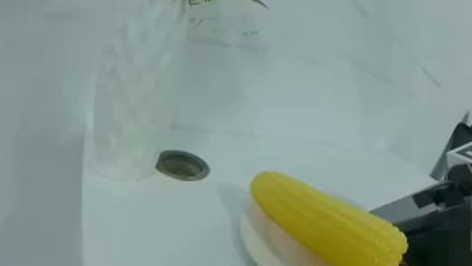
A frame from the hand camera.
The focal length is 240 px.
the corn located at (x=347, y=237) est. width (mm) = 48
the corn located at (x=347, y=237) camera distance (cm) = 17.7
